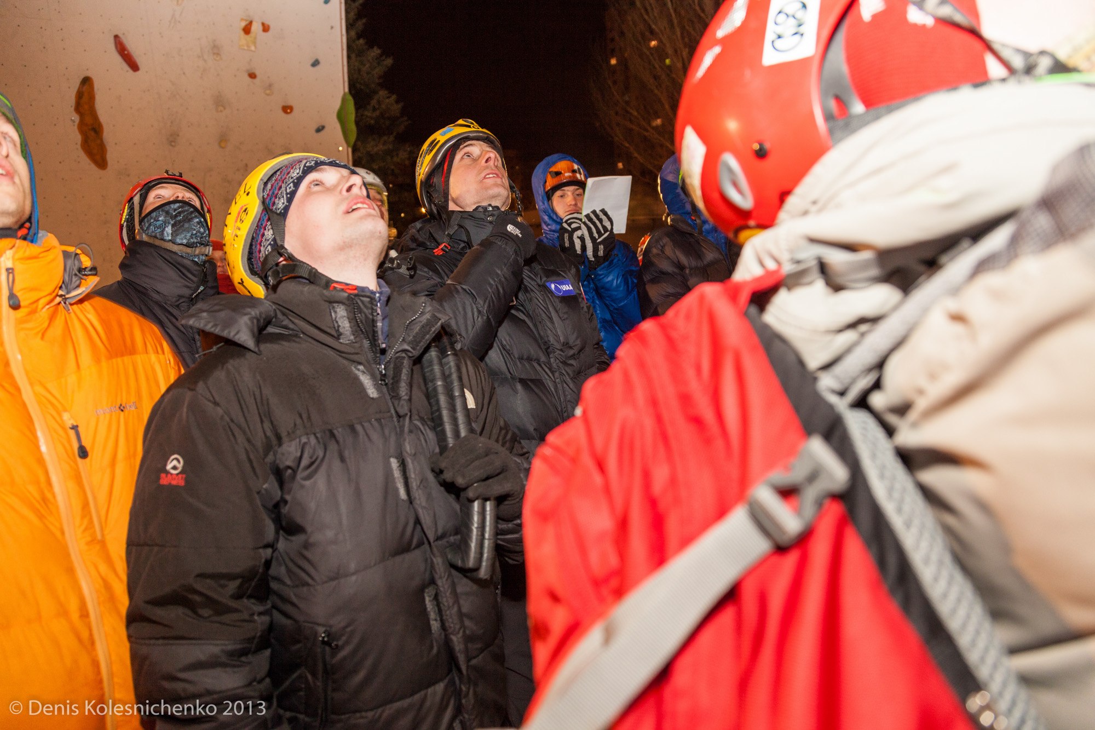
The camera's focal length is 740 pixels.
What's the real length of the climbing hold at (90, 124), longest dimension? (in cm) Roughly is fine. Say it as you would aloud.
Thirty-three centimetres.
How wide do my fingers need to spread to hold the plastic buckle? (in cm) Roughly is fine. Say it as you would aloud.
Four centimetres.
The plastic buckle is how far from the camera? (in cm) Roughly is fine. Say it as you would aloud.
Forty-seven centimetres.
